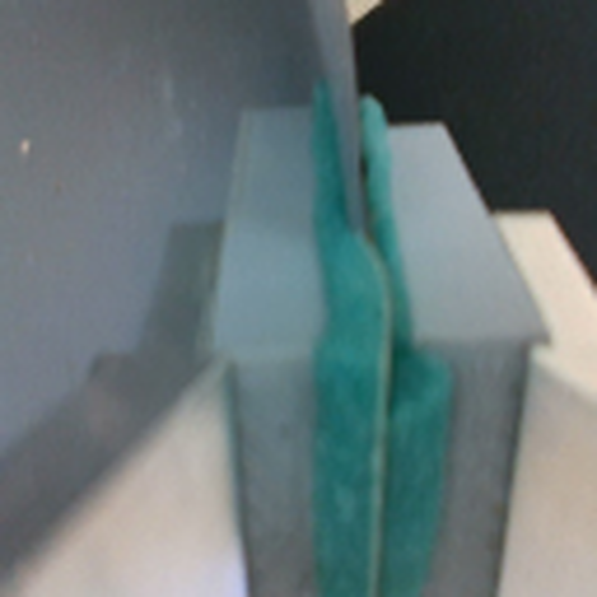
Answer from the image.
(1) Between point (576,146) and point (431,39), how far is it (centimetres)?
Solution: about 5.6 cm
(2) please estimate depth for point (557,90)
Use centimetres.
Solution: about 18.1 cm
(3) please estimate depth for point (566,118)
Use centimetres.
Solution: about 18.3 cm
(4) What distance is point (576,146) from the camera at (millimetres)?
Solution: about 186 mm
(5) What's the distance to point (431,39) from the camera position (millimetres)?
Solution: about 174 mm
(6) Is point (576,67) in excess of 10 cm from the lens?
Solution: yes
